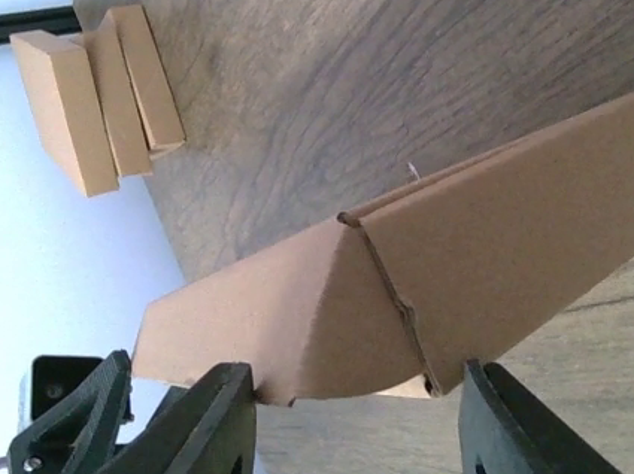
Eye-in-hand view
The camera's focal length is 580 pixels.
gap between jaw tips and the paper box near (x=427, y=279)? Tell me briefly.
Around 0.022 metres, I'd say.
